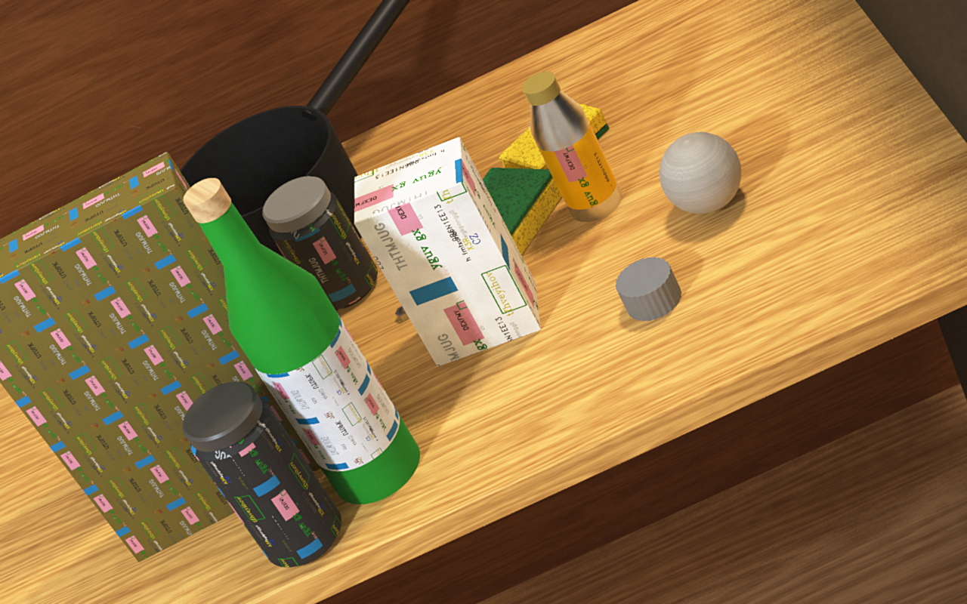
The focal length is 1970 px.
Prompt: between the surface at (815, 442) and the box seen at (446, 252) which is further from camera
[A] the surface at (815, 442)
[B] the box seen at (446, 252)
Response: A

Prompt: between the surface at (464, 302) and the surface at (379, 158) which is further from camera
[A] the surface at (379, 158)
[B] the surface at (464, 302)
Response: A

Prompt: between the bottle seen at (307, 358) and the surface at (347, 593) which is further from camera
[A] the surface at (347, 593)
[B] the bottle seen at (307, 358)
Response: A

